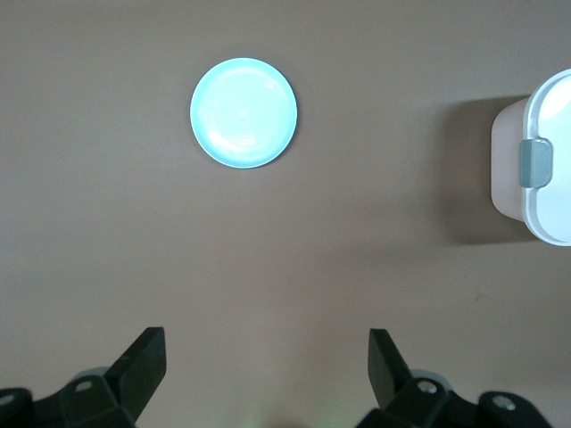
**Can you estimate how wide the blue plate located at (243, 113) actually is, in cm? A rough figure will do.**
Around 19 cm

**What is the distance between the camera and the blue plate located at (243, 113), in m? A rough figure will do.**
Around 0.61 m

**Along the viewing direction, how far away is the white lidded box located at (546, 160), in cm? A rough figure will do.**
Around 46 cm

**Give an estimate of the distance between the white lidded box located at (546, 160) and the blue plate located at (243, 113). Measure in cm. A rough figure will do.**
Around 46 cm

